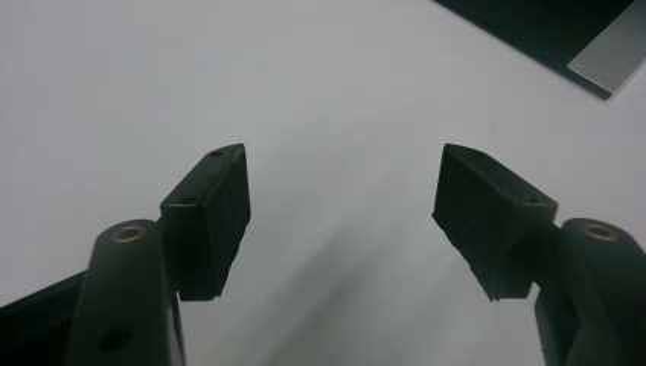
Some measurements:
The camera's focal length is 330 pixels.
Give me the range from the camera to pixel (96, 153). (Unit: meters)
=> around 0.162 m
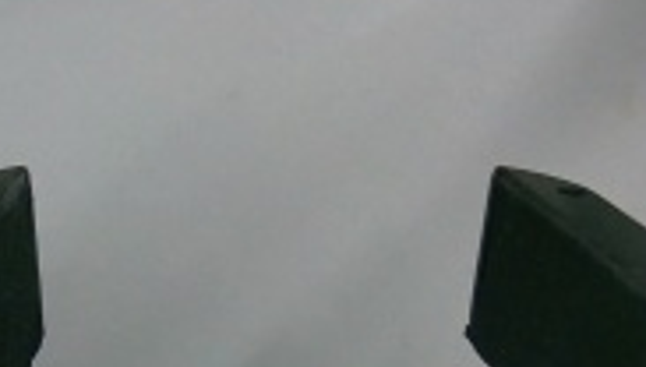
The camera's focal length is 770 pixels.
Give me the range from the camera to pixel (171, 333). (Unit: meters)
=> around 0.141 m
